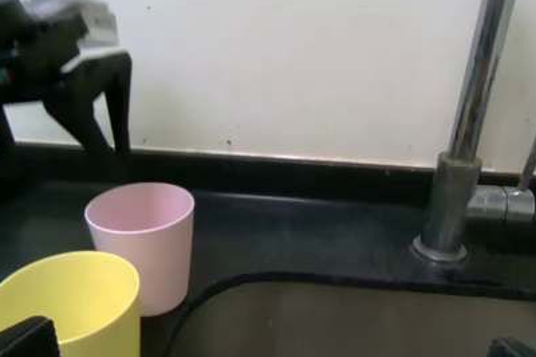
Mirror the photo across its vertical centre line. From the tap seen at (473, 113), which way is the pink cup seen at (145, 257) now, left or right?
right

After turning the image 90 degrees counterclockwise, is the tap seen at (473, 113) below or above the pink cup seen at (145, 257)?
above

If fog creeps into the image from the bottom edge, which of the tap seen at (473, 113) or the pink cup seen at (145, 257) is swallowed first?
the pink cup

